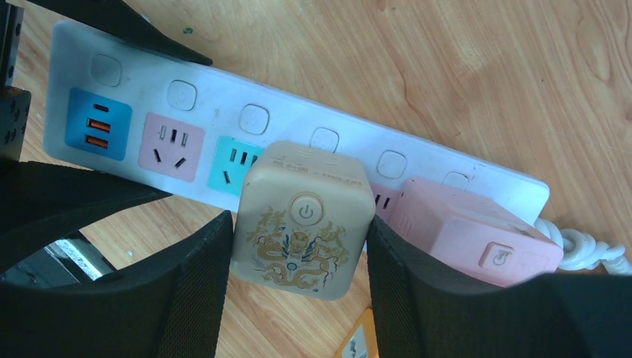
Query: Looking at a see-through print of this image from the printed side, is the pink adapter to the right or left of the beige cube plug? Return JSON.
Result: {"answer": "right"}
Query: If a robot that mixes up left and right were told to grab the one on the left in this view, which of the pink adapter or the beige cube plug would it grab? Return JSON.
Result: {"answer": "the pink adapter"}
